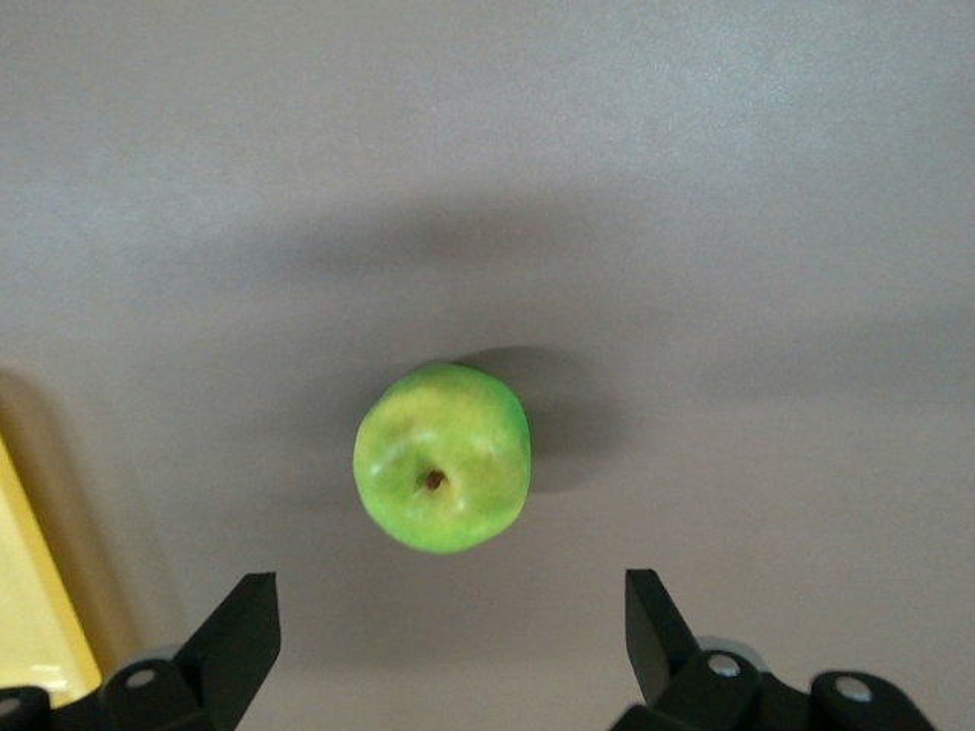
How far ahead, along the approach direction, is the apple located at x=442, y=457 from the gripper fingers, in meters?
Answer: 0.077 meters forward.
